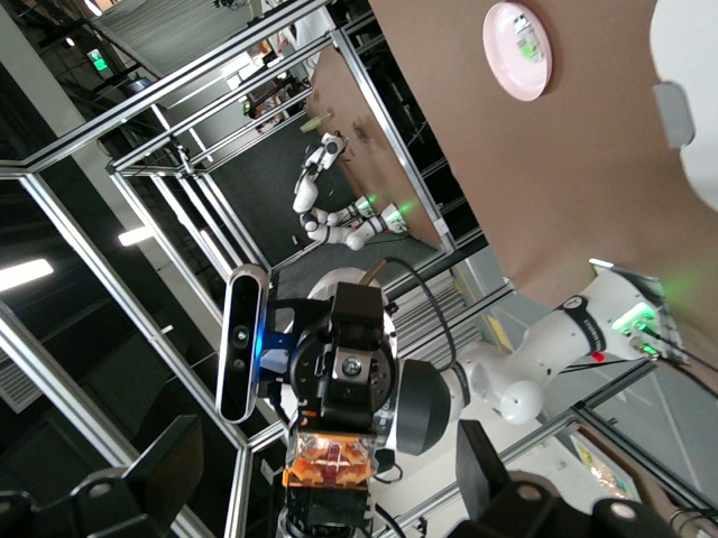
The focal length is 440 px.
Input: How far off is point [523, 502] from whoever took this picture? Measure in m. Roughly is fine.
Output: 0.10 m
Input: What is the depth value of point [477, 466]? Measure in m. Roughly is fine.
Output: 0.12 m
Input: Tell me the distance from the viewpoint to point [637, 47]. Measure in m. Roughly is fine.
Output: 0.58 m
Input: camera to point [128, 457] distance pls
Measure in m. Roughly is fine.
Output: 0.97 m
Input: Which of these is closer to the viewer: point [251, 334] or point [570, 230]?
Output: point [251, 334]
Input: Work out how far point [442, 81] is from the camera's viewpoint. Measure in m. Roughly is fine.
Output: 1.18 m
